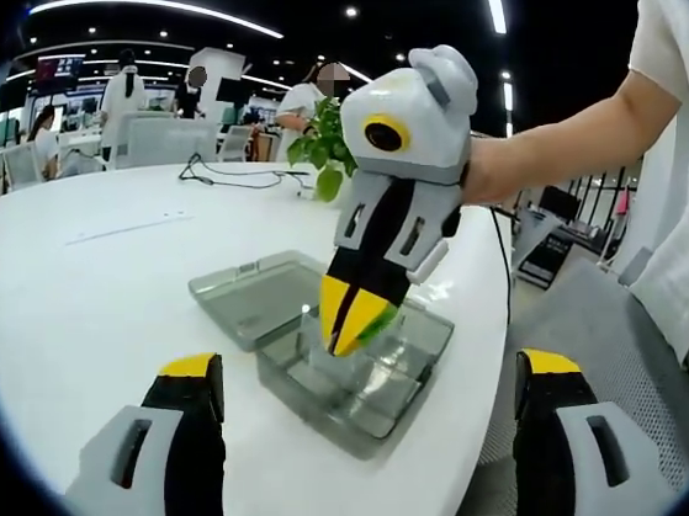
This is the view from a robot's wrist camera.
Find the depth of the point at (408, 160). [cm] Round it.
15 cm
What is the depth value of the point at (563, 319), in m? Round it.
0.23 m
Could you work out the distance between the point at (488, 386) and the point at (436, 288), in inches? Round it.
8 in
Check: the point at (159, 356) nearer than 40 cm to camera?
yes
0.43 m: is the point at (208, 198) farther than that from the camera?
yes
